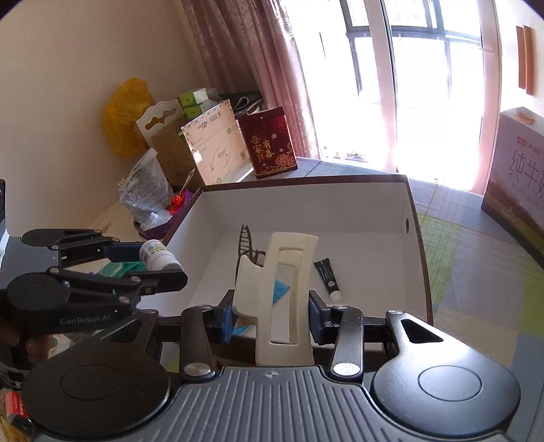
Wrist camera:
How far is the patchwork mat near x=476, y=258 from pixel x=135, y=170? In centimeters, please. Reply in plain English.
Taking depth into account, the patchwork mat near x=476, y=258 and pixel x=135, y=170 are 125.2cm apart.
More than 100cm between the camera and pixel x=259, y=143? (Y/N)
N.
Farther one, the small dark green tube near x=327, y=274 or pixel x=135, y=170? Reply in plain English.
Of the small dark green tube near x=327, y=274 and pixel x=135, y=170, the camera is farther from pixel x=135, y=170.
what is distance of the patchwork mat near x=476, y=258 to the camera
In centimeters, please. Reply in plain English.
The z-distance from the camera to the patchwork mat near x=476, y=258 is 31.4cm.
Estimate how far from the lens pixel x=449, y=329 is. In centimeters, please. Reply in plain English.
The image puts pixel x=449, y=329 at a depth of 26.0cm.
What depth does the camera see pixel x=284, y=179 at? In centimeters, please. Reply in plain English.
Pixel x=284, y=179 sits 38.9cm from the camera.
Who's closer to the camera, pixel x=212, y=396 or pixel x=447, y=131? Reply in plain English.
Out of pixel x=212, y=396 and pixel x=447, y=131, closest to the camera is pixel x=212, y=396.
